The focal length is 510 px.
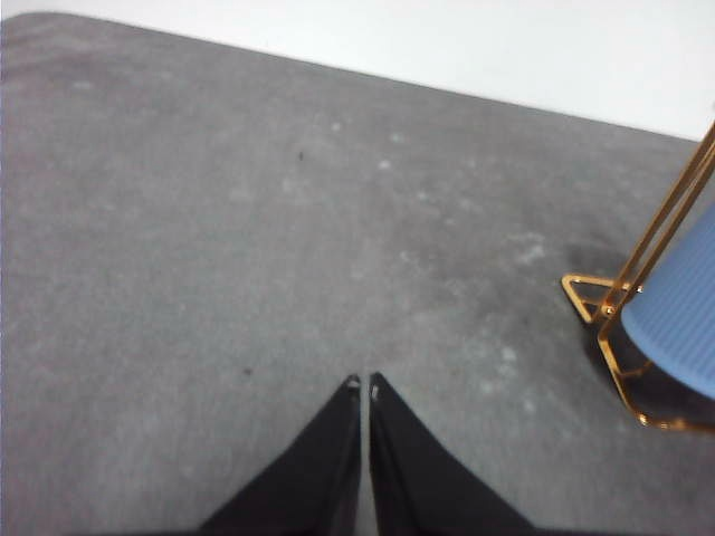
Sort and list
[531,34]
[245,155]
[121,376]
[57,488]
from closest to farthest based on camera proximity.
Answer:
[57,488]
[121,376]
[245,155]
[531,34]

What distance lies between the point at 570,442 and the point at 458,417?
0.06 m

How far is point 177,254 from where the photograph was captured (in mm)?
316

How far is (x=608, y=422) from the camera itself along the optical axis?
280 mm

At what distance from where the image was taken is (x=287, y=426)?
9.28 inches

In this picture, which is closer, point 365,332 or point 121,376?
point 121,376

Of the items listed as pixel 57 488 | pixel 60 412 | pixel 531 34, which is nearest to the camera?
pixel 57 488

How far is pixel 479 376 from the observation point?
28.6 cm

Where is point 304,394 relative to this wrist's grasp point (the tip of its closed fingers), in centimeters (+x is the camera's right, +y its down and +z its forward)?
(-3.1, 3.3, 12.8)

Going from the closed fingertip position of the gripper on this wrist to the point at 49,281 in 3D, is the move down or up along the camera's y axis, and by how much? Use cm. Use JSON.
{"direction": "up", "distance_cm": 2.2}

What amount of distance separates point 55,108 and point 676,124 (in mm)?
783

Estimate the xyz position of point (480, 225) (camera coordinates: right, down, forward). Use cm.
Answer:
(9.6, -3.6, 42.3)

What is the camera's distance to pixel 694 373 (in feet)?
0.81

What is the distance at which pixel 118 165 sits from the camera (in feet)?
1.25

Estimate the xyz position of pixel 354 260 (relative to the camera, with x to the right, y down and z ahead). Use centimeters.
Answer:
(-0.8, -0.5, 34.8)

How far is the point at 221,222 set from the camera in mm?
352

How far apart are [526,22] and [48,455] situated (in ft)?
2.23

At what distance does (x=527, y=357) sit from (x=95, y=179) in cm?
31.8

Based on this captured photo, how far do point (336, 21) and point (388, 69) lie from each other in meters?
0.09

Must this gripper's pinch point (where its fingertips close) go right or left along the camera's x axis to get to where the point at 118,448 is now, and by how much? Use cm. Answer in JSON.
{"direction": "left", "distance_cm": 10.3}

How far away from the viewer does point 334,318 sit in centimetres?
29.8

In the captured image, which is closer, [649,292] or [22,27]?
[649,292]

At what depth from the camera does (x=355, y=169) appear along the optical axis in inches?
18.01

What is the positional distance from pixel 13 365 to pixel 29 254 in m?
0.09

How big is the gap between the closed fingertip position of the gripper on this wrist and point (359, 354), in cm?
15.7

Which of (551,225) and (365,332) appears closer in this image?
(365,332)

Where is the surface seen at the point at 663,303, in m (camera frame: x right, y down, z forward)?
(0.152, 0.018, 0.260)
